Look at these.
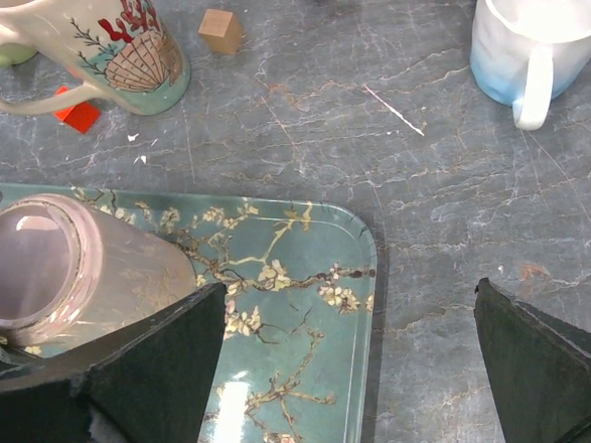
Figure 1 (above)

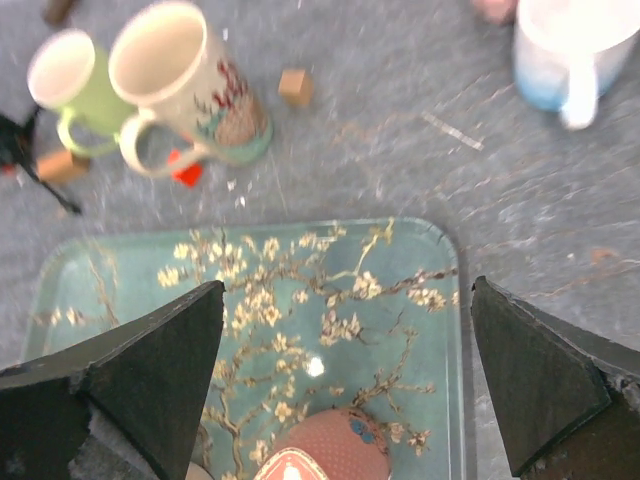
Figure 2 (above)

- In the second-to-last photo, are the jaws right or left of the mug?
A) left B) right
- B
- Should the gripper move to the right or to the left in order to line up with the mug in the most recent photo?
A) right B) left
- B
